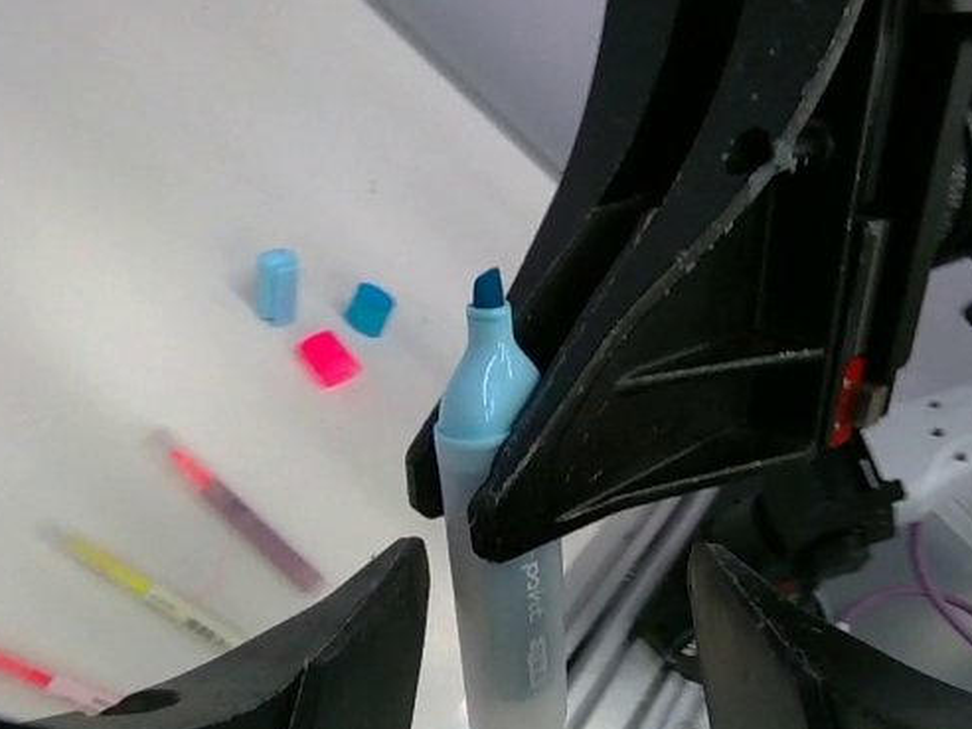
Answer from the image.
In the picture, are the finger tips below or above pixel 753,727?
above

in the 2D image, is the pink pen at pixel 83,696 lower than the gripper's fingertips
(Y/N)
Y

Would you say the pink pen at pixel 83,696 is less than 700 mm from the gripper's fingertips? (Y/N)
Y

